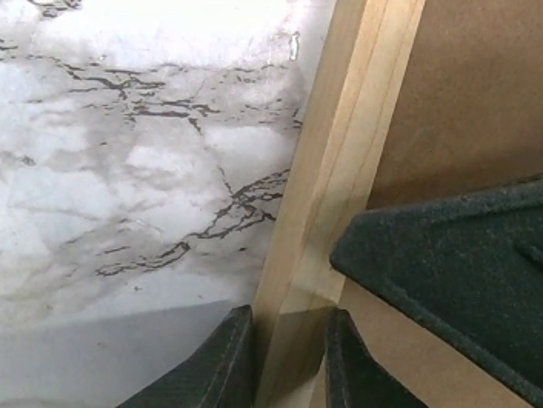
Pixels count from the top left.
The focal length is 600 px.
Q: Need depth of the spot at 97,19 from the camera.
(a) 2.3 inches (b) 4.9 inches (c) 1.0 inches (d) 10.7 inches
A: (b) 4.9 inches
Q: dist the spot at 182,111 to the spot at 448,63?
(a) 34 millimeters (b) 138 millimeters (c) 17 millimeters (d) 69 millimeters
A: (d) 69 millimeters
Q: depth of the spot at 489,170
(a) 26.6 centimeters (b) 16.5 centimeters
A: (b) 16.5 centimeters
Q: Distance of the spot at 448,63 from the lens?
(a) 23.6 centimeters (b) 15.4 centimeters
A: (b) 15.4 centimeters
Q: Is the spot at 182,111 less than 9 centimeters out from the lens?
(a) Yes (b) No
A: (b) No
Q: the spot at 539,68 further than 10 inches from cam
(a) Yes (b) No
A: (b) No
